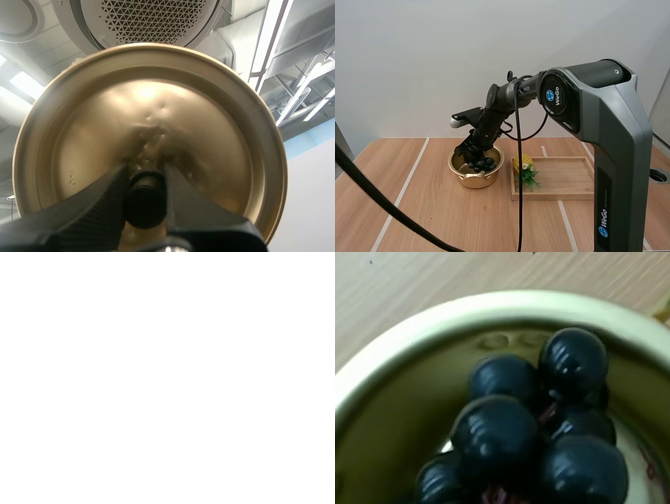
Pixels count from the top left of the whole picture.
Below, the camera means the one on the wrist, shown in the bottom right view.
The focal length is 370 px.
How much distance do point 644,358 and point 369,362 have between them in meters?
0.09

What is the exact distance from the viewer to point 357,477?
139 mm

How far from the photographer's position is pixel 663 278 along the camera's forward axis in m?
0.18

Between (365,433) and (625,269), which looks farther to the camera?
(625,269)

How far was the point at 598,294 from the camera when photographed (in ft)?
0.61

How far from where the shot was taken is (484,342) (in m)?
0.12

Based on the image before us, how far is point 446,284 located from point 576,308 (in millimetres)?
115

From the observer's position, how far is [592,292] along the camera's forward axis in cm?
18.6

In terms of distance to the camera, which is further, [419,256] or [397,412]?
[419,256]

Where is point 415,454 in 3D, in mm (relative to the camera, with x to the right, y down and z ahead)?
(-37, 33, 157)

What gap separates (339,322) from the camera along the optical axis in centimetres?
21.6

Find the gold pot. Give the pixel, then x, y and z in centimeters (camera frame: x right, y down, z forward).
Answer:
(514, 306), at (0.4, -2.2, 11.5)

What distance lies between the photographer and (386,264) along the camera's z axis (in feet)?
0.71

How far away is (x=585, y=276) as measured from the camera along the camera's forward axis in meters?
0.19

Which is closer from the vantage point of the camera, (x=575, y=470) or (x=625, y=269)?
(x=575, y=470)

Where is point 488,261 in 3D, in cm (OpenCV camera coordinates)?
(-0.7, -6.4, 20.3)

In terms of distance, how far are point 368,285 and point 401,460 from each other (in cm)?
11.4

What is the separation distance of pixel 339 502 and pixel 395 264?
13.7 cm
